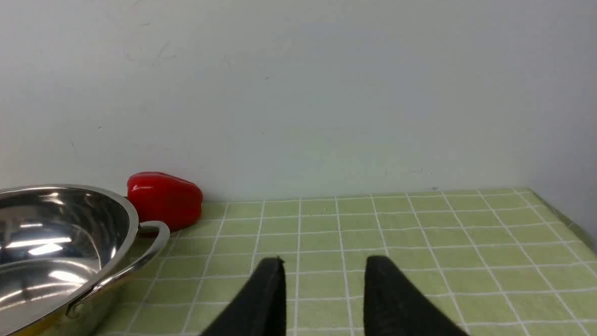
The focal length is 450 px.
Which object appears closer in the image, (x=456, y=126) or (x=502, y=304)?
(x=502, y=304)

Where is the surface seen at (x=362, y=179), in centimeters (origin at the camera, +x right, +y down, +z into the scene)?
(8.0, 1.5, 56.9)

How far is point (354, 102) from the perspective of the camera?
1.725 feet

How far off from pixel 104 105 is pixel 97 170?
0.283 ft

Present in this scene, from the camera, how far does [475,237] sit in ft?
1.552

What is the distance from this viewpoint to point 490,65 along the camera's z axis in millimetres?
502

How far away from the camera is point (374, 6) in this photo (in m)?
0.481

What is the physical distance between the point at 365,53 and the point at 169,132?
0.247m

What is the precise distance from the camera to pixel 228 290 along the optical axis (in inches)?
16.66

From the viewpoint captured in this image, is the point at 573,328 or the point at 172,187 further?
the point at 172,187

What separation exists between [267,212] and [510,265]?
0.273 m

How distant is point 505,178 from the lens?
563mm

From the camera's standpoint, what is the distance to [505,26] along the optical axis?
1.585 feet

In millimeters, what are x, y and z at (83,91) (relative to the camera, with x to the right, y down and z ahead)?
(-246, -88, 530)

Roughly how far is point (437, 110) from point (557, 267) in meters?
0.208

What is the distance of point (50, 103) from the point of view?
21.13 inches

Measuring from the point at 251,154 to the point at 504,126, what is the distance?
30.2 centimetres

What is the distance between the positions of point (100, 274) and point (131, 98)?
0.246 meters

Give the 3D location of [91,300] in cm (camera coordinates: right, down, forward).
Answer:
(-16.2, 10.3, 36.2)

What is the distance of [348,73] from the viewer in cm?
51.1
